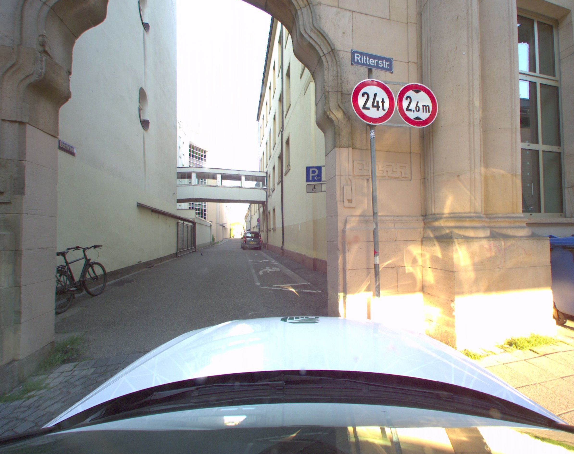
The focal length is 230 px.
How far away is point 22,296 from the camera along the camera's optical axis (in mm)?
2408

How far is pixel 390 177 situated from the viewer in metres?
3.33

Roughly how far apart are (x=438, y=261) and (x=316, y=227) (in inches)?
202

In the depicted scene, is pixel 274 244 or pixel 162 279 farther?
pixel 274 244

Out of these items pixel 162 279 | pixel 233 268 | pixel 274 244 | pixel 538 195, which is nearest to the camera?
pixel 538 195

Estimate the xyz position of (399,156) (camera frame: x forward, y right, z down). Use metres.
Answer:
(3.39, 1.66, -1.03)

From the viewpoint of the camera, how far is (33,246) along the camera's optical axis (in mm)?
2519

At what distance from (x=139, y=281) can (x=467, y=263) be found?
7.47 metres

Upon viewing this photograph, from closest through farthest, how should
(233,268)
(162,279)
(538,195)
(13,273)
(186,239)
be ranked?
(13,273) < (538,195) < (162,279) < (233,268) < (186,239)

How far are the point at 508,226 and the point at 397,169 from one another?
1.64 meters

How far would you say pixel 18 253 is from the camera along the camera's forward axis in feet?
7.91

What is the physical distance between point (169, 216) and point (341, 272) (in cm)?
1106

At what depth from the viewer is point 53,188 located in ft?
9.03

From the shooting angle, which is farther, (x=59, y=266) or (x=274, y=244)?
(x=274, y=244)

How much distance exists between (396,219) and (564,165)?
4.00m

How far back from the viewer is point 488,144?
318 centimetres

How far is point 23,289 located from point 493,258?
17.4ft

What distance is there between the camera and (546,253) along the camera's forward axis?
3.38m

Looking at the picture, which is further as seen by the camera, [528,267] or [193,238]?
[193,238]

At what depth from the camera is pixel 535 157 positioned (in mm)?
4411

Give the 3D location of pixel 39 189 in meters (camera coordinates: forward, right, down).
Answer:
(2.61, -2.64, -0.40)

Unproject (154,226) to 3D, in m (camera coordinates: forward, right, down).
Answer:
(10.01, -5.53, -0.03)

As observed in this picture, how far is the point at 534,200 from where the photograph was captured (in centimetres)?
486
